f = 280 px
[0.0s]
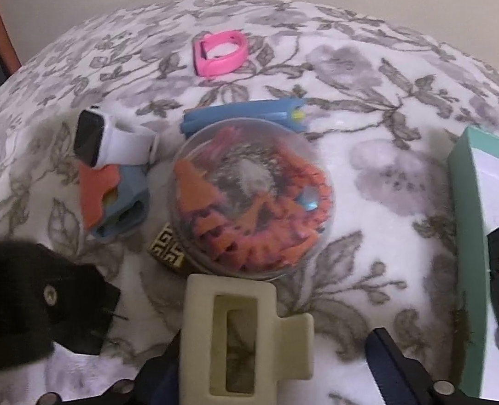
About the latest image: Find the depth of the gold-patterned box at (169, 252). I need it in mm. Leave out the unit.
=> 125
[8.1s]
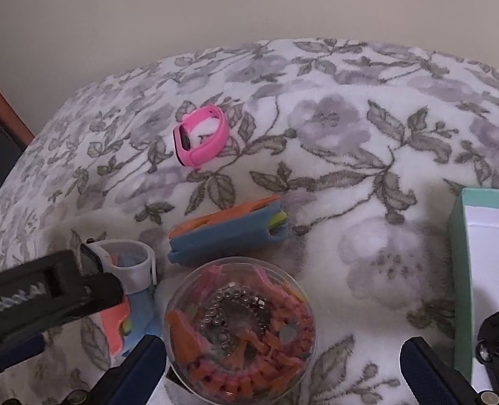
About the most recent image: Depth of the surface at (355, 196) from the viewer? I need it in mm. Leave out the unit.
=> 174
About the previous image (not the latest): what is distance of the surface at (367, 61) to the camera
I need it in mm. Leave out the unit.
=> 221
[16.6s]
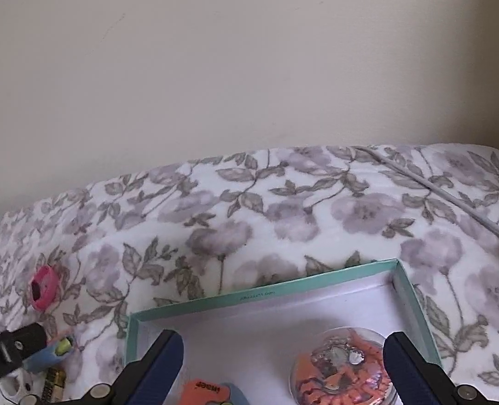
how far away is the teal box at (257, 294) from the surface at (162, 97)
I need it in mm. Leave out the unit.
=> 312
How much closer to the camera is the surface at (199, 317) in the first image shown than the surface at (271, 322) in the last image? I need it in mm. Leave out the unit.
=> 122
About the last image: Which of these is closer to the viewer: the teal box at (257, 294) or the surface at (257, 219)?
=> teal box at (257, 294)
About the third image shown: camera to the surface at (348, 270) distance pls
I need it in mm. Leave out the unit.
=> 200
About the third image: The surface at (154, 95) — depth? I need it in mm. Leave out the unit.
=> 379
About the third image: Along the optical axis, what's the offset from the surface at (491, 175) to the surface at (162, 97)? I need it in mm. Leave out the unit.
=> 104
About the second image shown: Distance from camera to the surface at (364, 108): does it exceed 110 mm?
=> Yep.
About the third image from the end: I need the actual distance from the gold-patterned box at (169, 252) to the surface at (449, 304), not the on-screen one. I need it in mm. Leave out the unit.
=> 139
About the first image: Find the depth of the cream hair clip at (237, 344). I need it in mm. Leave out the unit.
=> 112
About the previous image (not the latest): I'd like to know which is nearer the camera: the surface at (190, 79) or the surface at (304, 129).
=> surface at (304, 129)
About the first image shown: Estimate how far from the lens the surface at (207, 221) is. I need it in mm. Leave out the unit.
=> 99
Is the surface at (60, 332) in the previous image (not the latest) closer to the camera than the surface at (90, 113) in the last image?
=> Yep.
